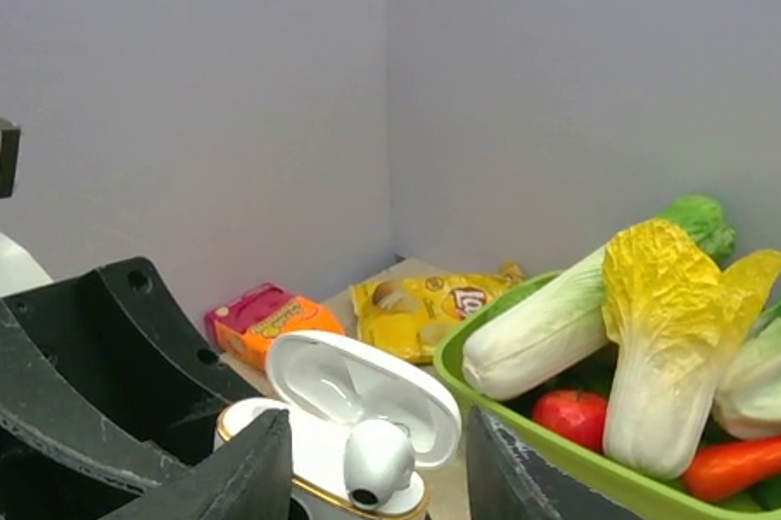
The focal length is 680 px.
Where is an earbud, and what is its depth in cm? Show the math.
Position in the image: (377, 448)
Edge pixels: (379, 420), (379, 507)
Span in the image = 507 - 420 = 87 px
True span ~ 1.8 cm
Distance from the camera = focal length * true span / span in the image = 680 * 1.8 / 87 = 14.1 cm
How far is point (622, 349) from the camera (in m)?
0.57
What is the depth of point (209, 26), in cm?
72.6
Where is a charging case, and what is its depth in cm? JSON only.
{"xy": [336, 382], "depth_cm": 16.6}
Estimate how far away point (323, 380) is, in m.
0.17
